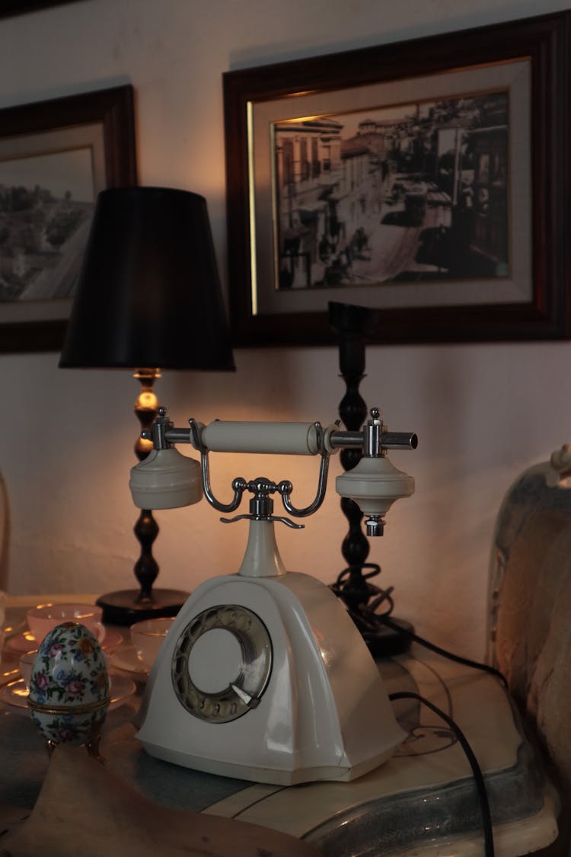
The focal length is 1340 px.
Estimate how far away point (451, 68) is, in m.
1.413
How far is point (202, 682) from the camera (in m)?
1.016
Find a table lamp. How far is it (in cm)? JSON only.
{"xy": [148, 330], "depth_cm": 135.3}
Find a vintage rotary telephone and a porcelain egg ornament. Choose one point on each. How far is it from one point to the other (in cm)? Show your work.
Vintage rotary telephone: pixel (268, 618), depth ≈ 101.1 cm
Porcelain egg ornament: pixel (69, 687), depth ≈ 99.1 cm
Gap in the image plane ≈ 15.4 cm
Depth gap = 101.1 − 99.1 = 2.0 cm
Straight-line distance = √(gap in the image plane² + depth gap²) = √(15.4² + 2.0²) = 15.5 cm
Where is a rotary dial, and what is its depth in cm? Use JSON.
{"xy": [221, 663], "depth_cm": 101.2}
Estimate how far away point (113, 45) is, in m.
1.642
